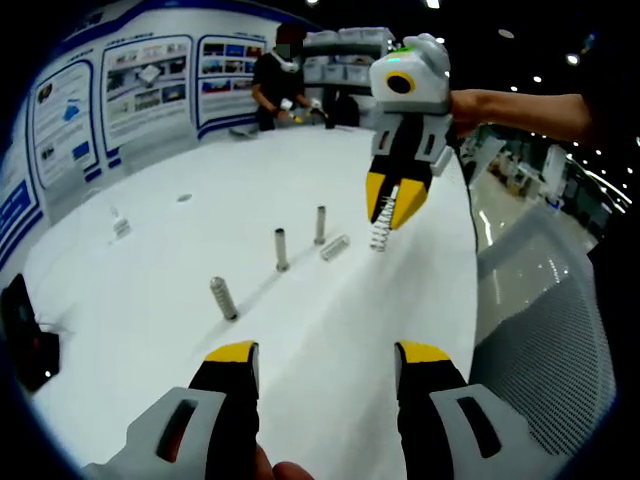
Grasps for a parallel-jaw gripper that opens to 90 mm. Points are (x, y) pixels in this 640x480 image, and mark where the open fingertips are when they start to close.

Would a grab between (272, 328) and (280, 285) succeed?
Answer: No

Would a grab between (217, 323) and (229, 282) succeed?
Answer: Yes

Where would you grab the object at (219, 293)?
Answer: [[207, 309], [241, 294]]

